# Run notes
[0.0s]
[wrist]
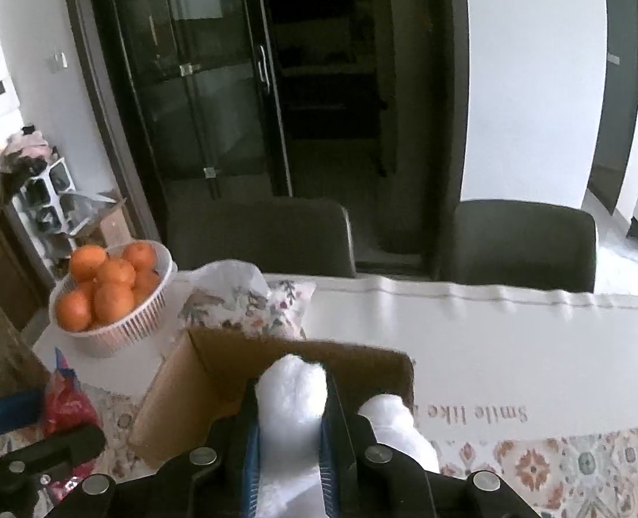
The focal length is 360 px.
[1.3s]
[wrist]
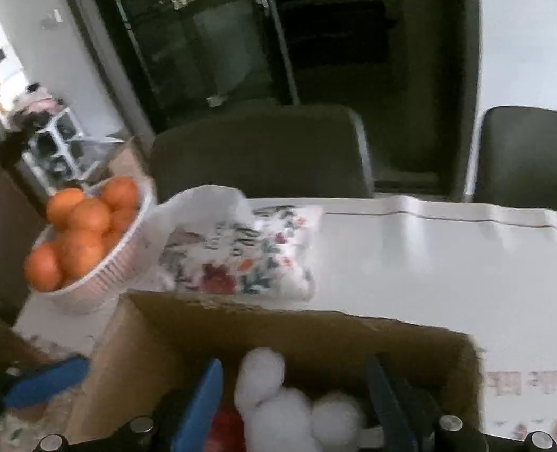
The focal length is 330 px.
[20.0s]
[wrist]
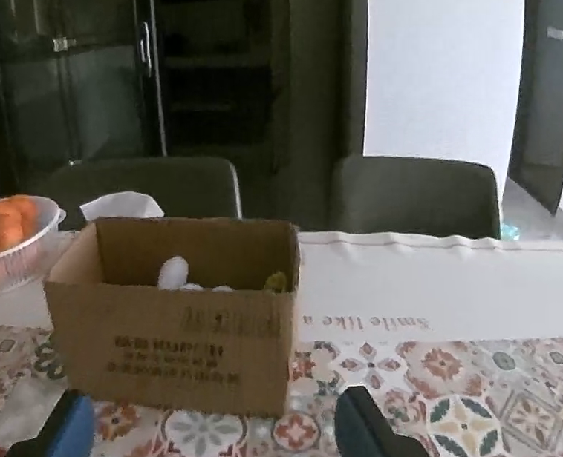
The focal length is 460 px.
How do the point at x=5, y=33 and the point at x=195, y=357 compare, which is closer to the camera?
the point at x=195, y=357

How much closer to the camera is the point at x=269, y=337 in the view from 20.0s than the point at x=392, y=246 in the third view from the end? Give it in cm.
144.8 cm

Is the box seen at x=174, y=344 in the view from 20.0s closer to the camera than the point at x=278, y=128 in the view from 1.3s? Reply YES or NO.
YES

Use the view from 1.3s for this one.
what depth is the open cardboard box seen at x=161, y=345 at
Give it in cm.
25.1 cm

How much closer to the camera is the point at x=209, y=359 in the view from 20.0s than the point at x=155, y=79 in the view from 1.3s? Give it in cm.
99.6 cm

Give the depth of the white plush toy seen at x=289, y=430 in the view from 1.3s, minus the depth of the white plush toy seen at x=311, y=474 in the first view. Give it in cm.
9.4 cm

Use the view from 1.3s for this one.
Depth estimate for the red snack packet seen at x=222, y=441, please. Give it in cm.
21.0 cm

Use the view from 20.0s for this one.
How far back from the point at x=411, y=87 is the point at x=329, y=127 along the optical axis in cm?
29.4 cm

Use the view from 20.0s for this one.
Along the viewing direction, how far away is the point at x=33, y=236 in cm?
62.3 cm

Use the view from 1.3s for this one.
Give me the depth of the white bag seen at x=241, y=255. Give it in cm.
35.3 cm

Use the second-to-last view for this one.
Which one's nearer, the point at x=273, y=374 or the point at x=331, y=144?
the point at x=273, y=374

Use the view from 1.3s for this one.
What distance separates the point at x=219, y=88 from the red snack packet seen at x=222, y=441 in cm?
143.4 cm

